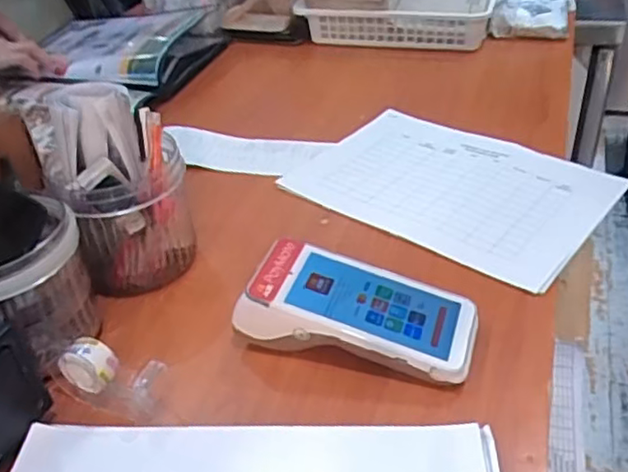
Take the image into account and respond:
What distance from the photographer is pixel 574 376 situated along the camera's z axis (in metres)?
0.79

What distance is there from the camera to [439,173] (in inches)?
26.83

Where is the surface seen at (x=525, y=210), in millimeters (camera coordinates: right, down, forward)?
(204, -25, 620)

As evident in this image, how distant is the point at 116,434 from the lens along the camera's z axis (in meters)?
0.43

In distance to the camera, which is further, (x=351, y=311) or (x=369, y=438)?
(x=351, y=311)

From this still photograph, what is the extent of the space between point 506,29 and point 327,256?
0.62m

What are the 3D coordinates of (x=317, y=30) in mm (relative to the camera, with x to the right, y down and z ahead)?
(5, -317, 993)

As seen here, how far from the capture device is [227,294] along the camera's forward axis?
558mm

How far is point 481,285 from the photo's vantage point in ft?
1.77

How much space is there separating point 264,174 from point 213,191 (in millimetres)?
59

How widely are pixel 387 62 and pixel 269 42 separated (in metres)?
0.19

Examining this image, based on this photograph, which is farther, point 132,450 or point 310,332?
point 310,332

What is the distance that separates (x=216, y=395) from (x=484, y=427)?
7.42 inches

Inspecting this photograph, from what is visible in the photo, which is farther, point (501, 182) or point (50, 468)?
point (501, 182)

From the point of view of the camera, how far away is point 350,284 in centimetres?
48.6

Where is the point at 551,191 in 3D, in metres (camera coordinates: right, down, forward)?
(0.237, -0.044, 0.640)

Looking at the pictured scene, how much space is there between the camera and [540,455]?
421 millimetres

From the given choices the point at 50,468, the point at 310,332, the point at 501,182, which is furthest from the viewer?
the point at 501,182

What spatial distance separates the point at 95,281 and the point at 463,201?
0.35 meters

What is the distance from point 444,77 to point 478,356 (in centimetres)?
58.6

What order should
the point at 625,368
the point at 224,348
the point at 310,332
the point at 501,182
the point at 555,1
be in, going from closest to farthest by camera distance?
1. the point at 310,332
2. the point at 224,348
3. the point at 501,182
4. the point at 555,1
5. the point at 625,368

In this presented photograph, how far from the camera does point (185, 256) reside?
581 millimetres

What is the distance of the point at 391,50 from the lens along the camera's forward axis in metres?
0.96
